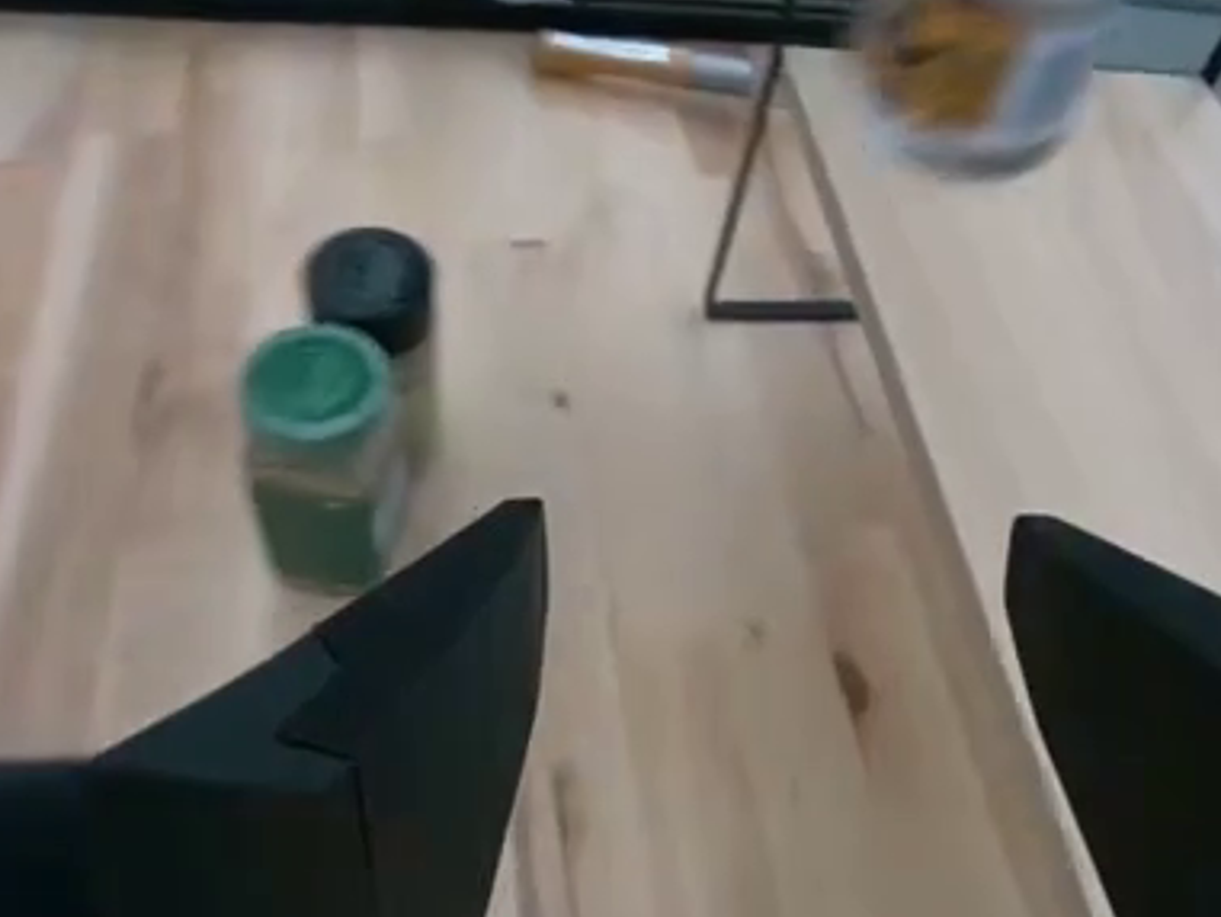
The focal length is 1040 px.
Question: What's the distance to the green-lidded oregano jar at column 331, row 479 from the camera position (inches)? Round it.
Answer: About 13 inches from the camera.

Question: What's the distance to the green lid from the camera position (inches)? Round it.
Answer: About 13 inches from the camera.

Question: What's the distance to the dark-lidded spice jar at column 373, row 267 from the camera position (inches)? Round it.
Answer: About 14 inches from the camera.

Question: What is the direct line distance between the green-lidded oregano jar at column 331, row 479 and the dark-lidded spice jar at column 373, row 267 (inches)? Round it.
Answer: That's roughly 3 inches.

Question: Is the green lid's width bigger than 0.9 inches?
Answer: yes

